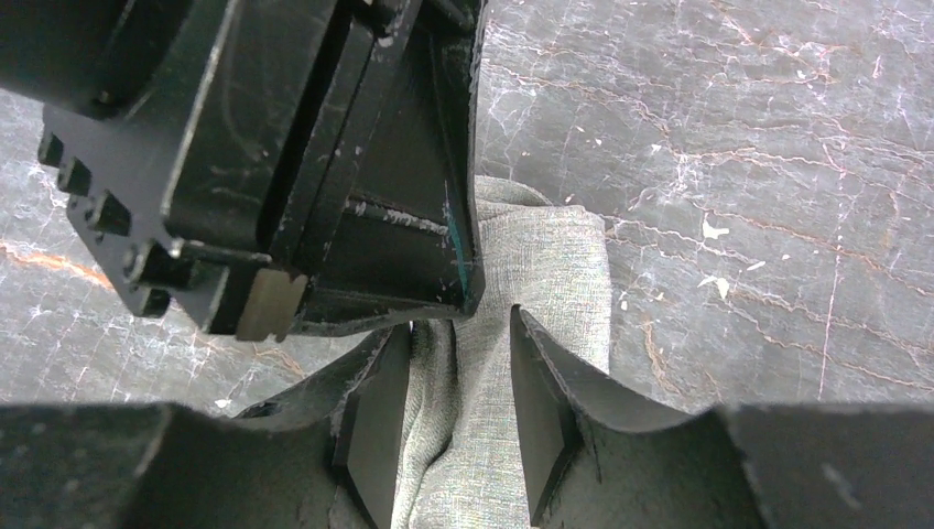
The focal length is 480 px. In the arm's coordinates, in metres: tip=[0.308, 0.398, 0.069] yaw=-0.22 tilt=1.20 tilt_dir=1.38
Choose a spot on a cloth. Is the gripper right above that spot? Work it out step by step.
Cloth: at (462, 482)
Spot straight below the gripper: (459, 319)
Offset right in the image ≈ -0.003 m
Offset up in the image ≈ -0.053 m
Image right, in the arm's axes = (cos(yaw), sin(yaw)) = (cos(-0.22), sin(-0.22)) = (0.976, -0.218)
Image up, in the arm's axes = (-sin(yaw), cos(yaw)) = (0.218, 0.976)
Move = offset right * image right + offset up * image up = -0.003 * (0.976, -0.218) + (-0.053) * (0.218, 0.976) = (-0.014, -0.051) m
Goal = tip + move = (0.308, 0.398) + (-0.014, -0.051) = (0.294, 0.347) m
Length of the move = sqrt((-0.014)^2 + (-0.051)^2) = 0.053 m
Lined up (within 0.02 m)? 0.053 >= 0.02, so no
